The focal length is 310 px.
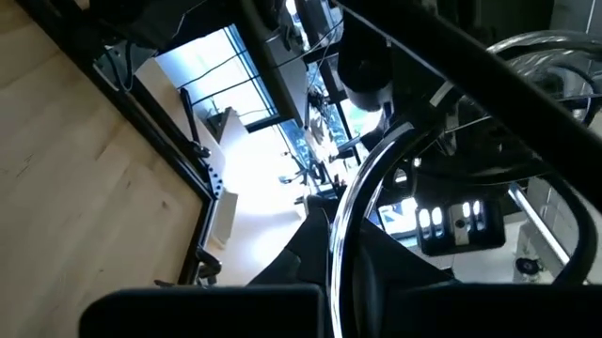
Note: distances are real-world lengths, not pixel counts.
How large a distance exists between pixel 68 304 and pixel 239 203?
0.613 meters

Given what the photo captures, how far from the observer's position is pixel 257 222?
1045mm

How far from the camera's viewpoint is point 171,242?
21.53 inches

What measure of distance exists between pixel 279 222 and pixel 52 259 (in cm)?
94.6

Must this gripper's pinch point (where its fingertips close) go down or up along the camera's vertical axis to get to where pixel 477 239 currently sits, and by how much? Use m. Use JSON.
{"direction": "down", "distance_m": 0.028}

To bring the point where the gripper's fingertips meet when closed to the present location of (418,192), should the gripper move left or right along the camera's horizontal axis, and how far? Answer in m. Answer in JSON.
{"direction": "right", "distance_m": 0.060}

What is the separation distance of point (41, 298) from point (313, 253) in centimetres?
41.7

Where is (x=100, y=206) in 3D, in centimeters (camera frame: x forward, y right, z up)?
(43.3, -29.7, -5.1)

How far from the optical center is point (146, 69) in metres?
0.607

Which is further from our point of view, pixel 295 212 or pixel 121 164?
pixel 295 212

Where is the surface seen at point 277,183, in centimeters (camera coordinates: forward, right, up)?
(140.8, -13.6, -6.0)

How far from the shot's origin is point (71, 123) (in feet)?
1.404

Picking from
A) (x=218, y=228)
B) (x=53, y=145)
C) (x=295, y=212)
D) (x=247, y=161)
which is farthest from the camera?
(x=295, y=212)

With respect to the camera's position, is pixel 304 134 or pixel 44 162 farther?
pixel 304 134

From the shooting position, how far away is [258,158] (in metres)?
1.277

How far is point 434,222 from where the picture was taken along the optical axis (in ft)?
0.680

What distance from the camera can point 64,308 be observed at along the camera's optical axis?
1.158ft

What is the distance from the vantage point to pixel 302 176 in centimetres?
320.6

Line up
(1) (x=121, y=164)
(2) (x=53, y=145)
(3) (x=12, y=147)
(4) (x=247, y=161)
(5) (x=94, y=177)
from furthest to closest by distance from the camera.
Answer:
(4) (x=247, y=161) → (1) (x=121, y=164) → (5) (x=94, y=177) → (2) (x=53, y=145) → (3) (x=12, y=147)

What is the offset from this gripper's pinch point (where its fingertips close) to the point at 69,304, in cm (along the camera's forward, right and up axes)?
(25.0, -29.4, -14.2)

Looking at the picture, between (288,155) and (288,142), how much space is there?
0.471ft

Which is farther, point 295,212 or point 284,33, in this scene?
point 295,212

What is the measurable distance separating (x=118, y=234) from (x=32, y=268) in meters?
0.117

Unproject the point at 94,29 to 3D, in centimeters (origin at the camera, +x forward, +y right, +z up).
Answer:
(44.2, -31.1, 20.7)

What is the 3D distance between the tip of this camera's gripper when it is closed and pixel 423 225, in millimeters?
124

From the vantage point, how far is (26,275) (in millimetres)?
329

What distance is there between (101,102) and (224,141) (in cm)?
53.7
